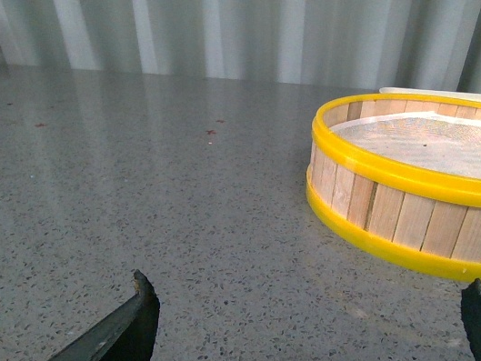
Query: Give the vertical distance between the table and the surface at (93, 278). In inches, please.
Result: 0.0
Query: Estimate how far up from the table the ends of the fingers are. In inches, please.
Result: 2.9
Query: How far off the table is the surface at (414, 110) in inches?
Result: 2.1
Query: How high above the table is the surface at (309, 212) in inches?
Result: 0.0
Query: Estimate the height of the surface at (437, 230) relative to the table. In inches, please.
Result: 1.3
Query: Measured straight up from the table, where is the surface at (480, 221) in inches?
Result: 1.7
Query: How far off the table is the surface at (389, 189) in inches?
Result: 2.0
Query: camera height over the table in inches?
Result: 5.7
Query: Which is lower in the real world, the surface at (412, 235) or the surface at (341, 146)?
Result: surface at (412, 235)
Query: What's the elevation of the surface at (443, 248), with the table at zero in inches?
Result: 0.8
